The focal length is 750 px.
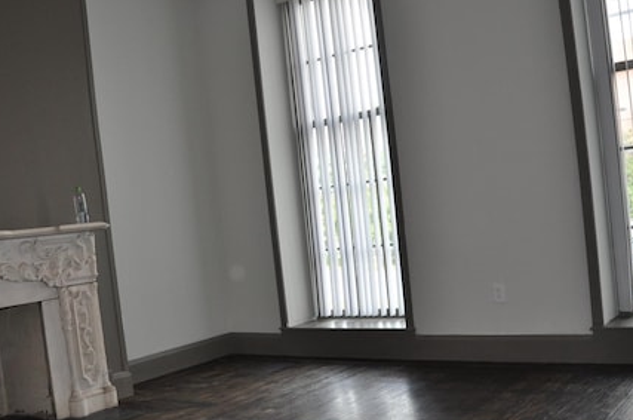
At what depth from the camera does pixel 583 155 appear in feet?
14.7

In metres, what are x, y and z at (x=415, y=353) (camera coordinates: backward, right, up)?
(-5.17, 0.68, -0.99)

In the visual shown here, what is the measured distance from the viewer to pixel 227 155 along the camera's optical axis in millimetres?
6214

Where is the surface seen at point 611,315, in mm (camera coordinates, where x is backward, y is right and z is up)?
(-4597, 1782, -637)

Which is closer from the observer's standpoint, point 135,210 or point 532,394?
point 532,394

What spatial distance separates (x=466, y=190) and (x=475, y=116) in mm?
482

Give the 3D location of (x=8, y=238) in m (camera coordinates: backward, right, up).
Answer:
(-4.32, -1.79, -0.16)

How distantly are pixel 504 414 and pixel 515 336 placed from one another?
1204 millimetres

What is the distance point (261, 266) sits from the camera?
6039 mm

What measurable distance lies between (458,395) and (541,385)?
463 mm

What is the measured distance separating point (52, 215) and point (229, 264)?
1.83m

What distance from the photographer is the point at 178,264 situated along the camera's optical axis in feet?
19.2

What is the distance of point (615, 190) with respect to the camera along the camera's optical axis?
4.63 m

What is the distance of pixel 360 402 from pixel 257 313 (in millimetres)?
1998

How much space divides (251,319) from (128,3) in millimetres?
2645

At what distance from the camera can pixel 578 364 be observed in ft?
15.0

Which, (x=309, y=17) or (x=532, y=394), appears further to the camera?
(x=309, y=17)

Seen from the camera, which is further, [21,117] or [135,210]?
[135,210]

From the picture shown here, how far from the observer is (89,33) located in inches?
210

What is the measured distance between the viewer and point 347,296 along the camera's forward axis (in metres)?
5.78

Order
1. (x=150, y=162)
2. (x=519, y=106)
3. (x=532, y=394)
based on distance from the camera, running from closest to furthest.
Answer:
(x=532, y=394)
(x=519, y=106)
(x=150, y=162)

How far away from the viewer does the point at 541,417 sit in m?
3.57

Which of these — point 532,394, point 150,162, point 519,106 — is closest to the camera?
point 532,394
